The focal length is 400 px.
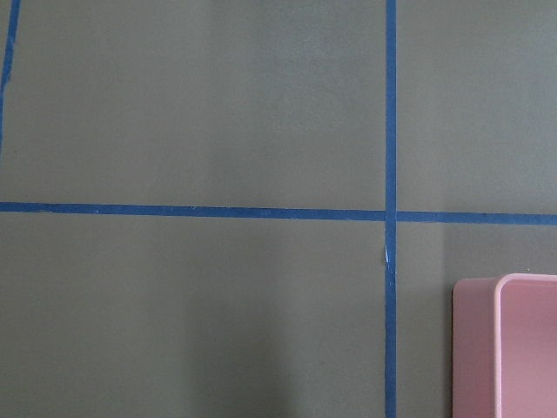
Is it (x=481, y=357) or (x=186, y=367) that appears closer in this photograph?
(x=481, y=357)

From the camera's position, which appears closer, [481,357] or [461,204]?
[481,357]

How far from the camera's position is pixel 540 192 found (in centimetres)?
38.8

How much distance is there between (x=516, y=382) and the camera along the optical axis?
1.205ft

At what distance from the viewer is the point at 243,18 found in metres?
0.423

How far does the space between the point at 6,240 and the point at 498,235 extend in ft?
1.598

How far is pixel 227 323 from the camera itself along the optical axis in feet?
1.271

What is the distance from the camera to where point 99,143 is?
41.4 centimetres

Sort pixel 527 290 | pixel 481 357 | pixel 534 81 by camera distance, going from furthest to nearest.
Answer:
pixel 534 81 → pixel 527 290 → pixel 481 357

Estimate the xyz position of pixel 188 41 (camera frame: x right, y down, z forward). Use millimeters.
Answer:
(-96, -175, 423)

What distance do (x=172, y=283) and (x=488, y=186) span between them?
322 mm

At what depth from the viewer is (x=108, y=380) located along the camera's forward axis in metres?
0.386

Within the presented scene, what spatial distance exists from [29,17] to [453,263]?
0.513 m

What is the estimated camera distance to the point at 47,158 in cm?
41.5

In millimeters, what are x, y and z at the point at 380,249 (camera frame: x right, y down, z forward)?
(98, 40, 389)

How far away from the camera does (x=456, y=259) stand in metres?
0.384

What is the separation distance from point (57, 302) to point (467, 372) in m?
0.382

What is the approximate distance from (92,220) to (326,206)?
9.26 inches

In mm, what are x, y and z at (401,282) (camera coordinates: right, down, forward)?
(116, 71, 384)

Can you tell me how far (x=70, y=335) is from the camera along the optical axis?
1.288ft

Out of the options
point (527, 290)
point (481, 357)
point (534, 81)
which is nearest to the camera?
point (481, 357)
